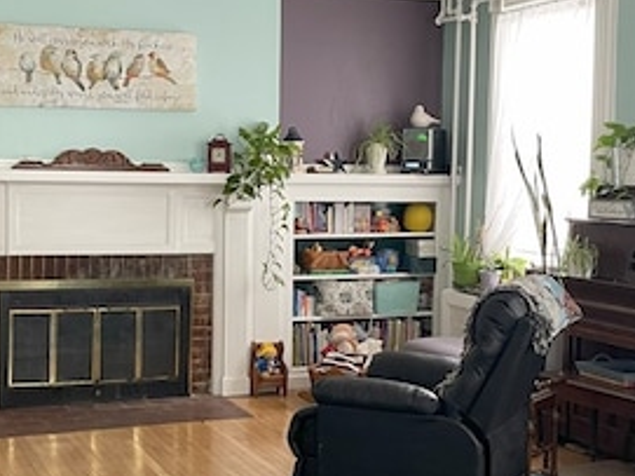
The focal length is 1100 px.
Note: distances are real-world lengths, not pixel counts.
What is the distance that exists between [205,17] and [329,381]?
11.0 ft

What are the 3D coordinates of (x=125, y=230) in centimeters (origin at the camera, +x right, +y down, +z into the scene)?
(-116, -4, 669)

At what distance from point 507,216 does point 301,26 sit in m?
1.87

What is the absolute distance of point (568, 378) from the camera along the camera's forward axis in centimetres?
496

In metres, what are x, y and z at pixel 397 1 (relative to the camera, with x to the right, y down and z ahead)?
(0.55, -1.63, 7.65)

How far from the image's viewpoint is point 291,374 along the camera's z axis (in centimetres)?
725

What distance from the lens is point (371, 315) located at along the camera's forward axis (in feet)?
24.6

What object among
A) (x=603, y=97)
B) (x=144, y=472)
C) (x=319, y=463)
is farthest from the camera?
(x=603, y=97)

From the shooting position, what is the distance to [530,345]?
4.05 m

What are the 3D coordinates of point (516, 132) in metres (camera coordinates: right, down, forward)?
(1.25, -0.66, 6.94)

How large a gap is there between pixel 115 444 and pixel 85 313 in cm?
116

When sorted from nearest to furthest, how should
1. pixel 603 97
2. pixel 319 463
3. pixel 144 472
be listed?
pixel 319 463
pixel 144 472
pixel 603 97

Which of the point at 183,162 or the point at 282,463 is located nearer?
the point at 282,463

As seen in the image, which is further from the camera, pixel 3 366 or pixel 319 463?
pixel 3 366

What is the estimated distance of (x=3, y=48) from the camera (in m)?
6.36

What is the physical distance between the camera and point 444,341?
5.93 metres

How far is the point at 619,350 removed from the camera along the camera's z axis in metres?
5.46

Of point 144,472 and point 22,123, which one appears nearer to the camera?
point 144,472

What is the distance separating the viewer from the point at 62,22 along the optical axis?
6504 mm

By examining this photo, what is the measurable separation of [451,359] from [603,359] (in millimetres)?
763

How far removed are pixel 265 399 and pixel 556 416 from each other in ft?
7.74

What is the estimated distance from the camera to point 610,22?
606 centimetres

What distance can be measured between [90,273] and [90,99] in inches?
40.8
